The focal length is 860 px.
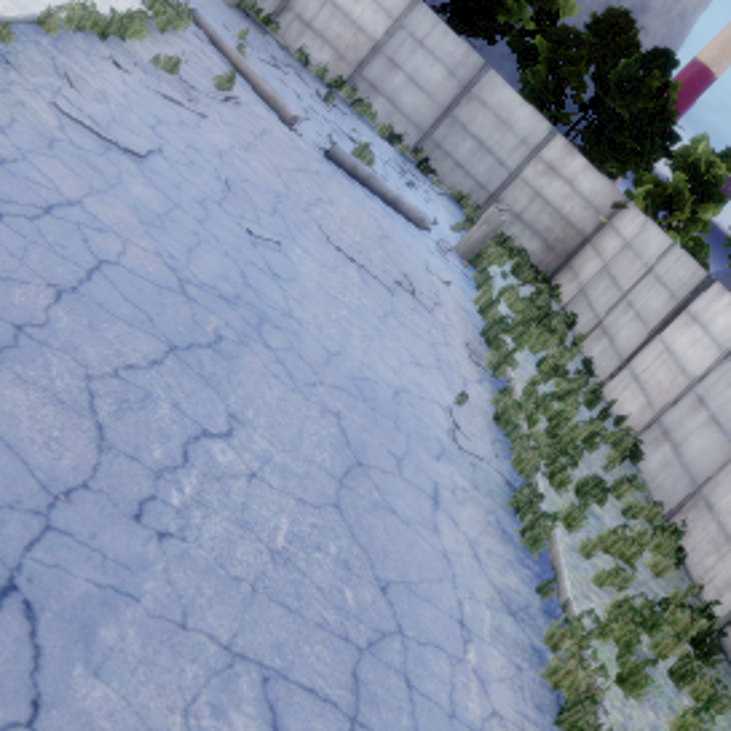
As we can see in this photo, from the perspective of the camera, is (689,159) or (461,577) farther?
(689,159)

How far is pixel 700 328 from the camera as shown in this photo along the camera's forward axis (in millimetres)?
18441

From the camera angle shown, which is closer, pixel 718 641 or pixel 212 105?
pixel 718 641

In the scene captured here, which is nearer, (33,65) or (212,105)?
(33,65)

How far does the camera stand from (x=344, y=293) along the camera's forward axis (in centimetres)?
1224

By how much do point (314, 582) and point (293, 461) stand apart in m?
1.39

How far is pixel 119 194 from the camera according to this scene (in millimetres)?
9345

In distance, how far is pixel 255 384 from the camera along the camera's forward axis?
827 cm

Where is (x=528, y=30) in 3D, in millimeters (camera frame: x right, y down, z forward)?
(6496, -13167, 32940)

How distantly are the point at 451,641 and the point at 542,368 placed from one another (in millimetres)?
9269

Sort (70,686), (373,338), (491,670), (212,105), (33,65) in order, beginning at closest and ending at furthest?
(70,686), (491,670), (33,65), (373,338), (212,105)

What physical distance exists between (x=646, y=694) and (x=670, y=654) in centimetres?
154

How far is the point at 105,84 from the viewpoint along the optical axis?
11.7 meters

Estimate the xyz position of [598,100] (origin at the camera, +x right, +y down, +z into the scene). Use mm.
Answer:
(8219, -9301, 29267)

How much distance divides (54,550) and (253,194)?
8.47m

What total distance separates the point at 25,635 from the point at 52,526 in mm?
806

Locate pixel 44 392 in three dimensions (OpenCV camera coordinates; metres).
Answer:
(-2.18, 0.17, 6.02)

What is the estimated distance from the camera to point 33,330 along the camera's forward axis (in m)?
6.46

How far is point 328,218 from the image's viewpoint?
1468 cm

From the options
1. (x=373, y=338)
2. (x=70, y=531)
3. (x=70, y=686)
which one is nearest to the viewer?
(x=70, y=686)

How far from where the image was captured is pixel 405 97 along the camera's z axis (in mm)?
26547

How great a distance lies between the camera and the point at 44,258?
7.31m

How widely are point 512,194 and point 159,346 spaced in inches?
852
